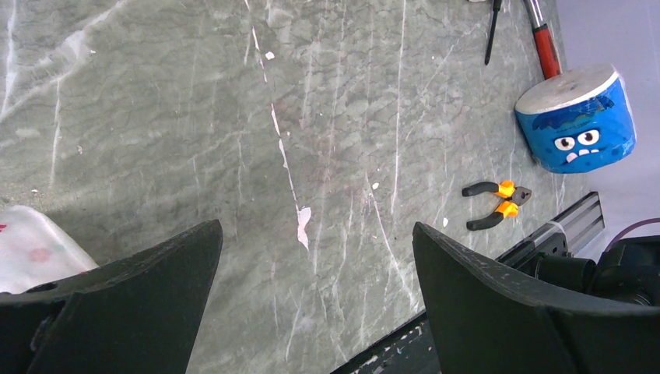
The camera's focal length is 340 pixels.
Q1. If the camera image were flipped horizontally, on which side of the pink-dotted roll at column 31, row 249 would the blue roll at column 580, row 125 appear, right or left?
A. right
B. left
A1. B.

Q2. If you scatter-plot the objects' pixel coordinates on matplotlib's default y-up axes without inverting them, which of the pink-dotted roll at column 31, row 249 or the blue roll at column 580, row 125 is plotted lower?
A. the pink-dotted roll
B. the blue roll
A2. B.

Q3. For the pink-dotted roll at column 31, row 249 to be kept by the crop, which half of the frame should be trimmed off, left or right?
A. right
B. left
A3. A.

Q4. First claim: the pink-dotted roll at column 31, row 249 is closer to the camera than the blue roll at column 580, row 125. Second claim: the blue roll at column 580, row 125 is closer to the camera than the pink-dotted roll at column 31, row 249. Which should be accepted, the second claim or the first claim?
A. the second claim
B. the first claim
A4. B.

